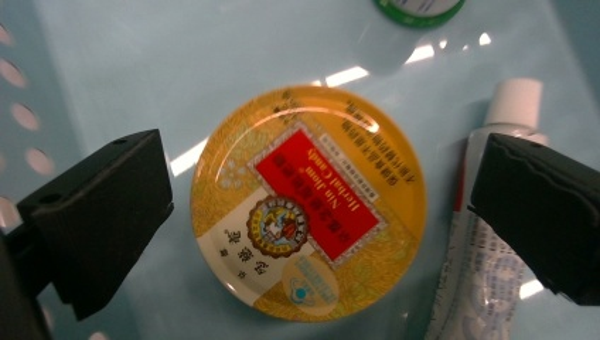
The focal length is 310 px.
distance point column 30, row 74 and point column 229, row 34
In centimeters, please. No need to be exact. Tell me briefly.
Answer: The distance of point column 30, row 74 from point column 229, row 34 is about 7 centimeters.
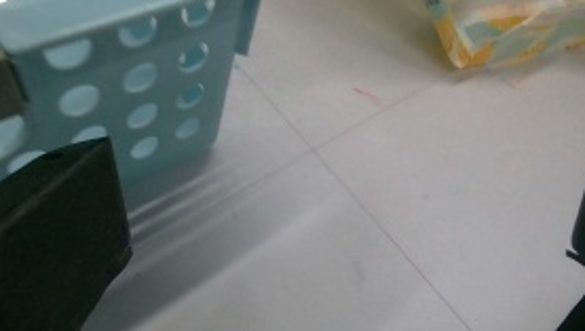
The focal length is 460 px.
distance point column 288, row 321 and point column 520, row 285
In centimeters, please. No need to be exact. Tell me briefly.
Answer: The distance of point column 288, row 321 from point column 520, row 285 is about 9 centimeters.
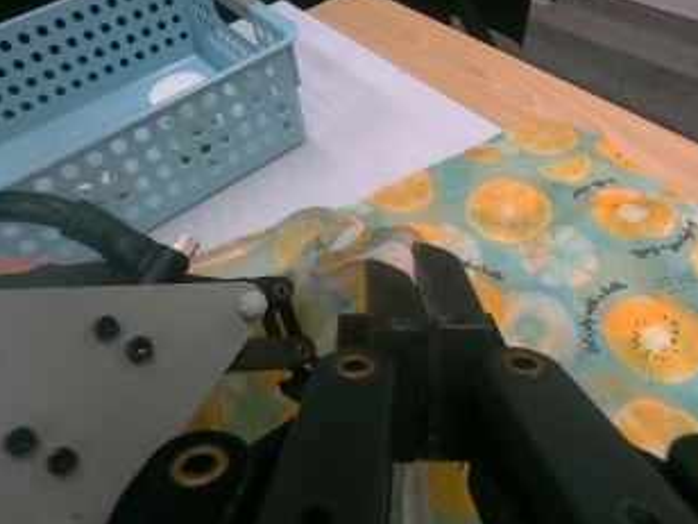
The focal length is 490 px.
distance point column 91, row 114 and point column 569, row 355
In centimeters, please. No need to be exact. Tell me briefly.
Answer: The distance of point column 91, row 114 from point column 569, row 355 is about 42 centimeters.
